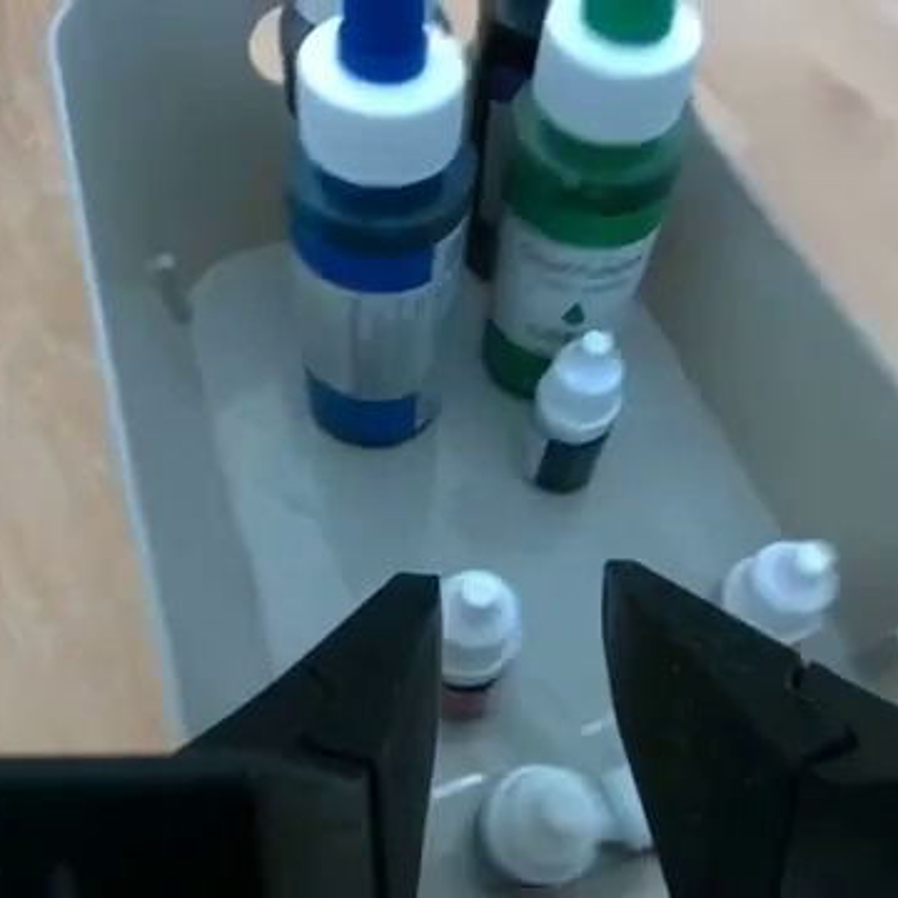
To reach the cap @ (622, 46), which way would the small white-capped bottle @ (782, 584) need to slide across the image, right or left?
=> Left.
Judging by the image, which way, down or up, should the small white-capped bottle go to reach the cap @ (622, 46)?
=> Up.
